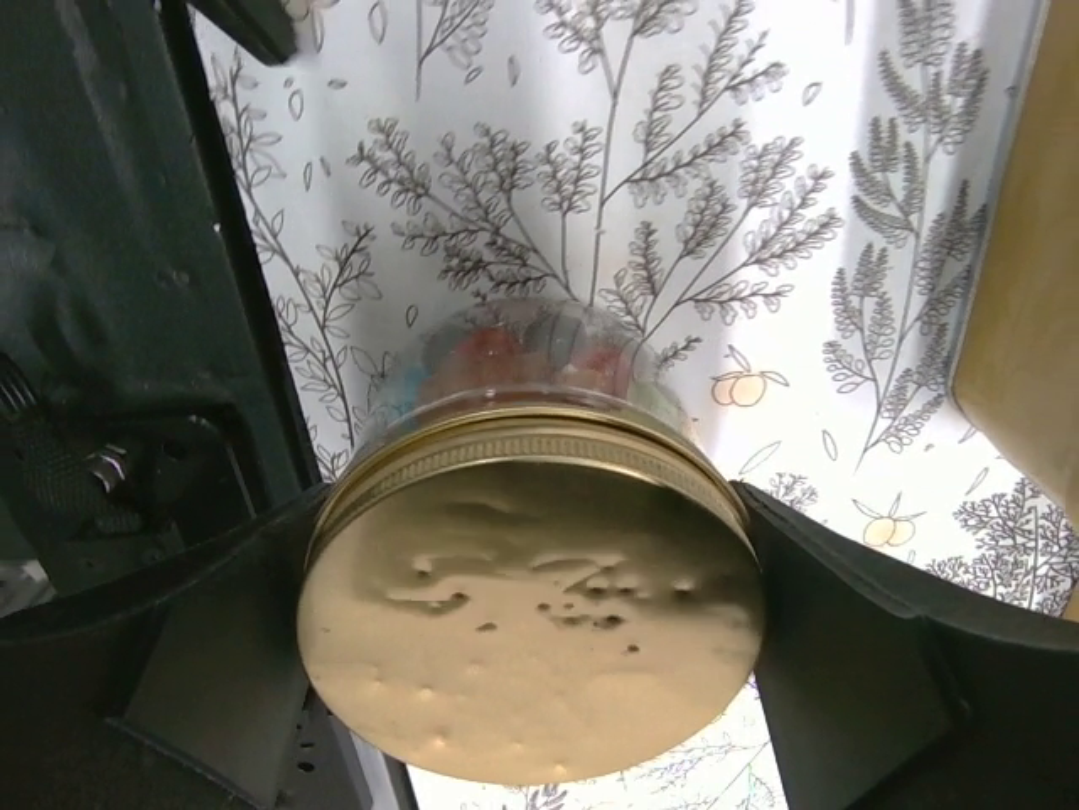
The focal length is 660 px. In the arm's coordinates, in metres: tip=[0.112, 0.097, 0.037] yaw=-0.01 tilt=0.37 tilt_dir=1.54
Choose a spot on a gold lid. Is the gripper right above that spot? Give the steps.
Gold lid: at (533, 603)
Going straight down, the gripper lands at: (534, 497)
Offset right in the picture ≈ 0.000 m
Offset up in the picture ≈ 0.009 m (as if seen from straight overhead; perspective puts the point's pixel below the landing spot)
Picture right, in the arm's axes = (cos(yaw), sin(yaw)) = (cos(-0.01), sin(-0.01)) = (1.000, -0.010)
Picture up, in the arm's axes = (-sin(yaw), cos(yaw)) = (0.010, 1.000)
Move = offset right × picture right + offset up × picture up = 0.000 × (1.000, -0.010) + 0.009 × (0.010, 1.000) = (0.000, 0.009) m
New position = tip + move = (0.112, 0.097) + (0.000, 0.009) = (0.112, 0.106) m
Distance to move = √(0.000² + 0.009²) = 0.009 m
Lined up (within 0.02 m)? 0.009 < 0.02, so yes
